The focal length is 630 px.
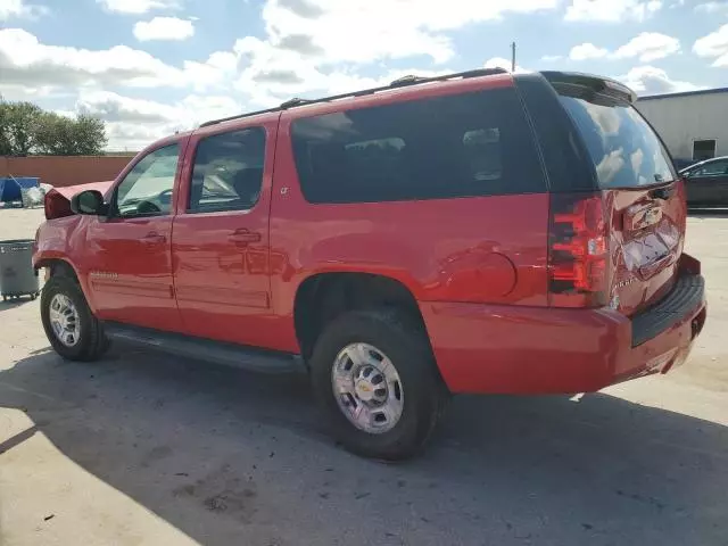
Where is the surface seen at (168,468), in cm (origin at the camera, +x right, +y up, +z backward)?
(-107, -107, -345)

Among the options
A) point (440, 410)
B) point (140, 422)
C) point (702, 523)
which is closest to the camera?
point (702, 523)

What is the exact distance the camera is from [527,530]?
2.74m

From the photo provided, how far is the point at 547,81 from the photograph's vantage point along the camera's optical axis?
2.92m

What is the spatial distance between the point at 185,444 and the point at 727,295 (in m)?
5.97

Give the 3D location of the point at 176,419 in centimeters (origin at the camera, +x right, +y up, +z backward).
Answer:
(-123, -96, -416)

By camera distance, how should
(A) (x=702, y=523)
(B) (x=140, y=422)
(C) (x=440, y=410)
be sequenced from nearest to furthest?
(A) (x=702, y=523) → (C) (x=440, y=410) → (B) (x=140, y=422)

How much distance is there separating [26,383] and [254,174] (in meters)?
2.70

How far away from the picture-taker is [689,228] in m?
13.0

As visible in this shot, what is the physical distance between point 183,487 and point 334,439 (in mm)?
890

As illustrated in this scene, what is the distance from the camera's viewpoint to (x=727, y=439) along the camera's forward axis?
11.6 ft

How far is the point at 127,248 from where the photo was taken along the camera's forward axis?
4.68 m

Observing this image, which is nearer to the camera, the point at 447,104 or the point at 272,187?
the point at 447,104

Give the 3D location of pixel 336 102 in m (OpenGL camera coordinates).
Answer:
(-0.16, 0.97, -3.60)

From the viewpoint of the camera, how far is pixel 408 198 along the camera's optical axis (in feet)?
10.2

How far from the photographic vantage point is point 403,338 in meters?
3.20

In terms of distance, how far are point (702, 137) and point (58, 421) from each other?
2511cm

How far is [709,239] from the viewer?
11125 millimetres

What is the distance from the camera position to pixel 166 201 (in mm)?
4484

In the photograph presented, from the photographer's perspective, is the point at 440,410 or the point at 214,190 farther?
the point at 214,190

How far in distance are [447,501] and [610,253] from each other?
4.52 ft

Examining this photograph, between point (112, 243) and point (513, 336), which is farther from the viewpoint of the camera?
point (112, 243)

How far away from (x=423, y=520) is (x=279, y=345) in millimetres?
1442
